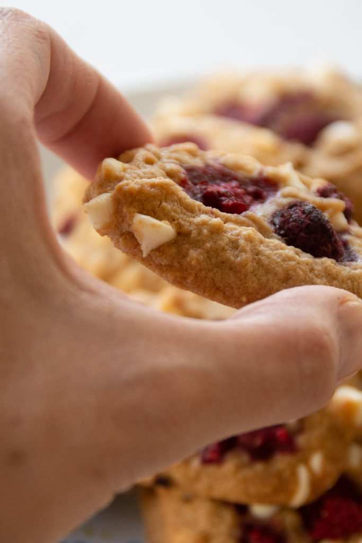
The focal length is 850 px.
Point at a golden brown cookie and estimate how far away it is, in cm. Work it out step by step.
Location: (114, 259)
Edges: (52, 202), (225, 317)
Size in the image = √((225 - 52)² + (317 - 202)²) = 208 px
Physical size ≈ 5.7 cm
Distance = focal length · physical size / size in the image = 850 · 5.7 / 208 = 23.3 cm
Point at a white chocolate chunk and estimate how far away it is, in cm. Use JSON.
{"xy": [151, 232], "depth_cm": 13.7}
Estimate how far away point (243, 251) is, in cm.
13.9
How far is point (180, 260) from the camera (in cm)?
13.8
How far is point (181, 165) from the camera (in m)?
0.150
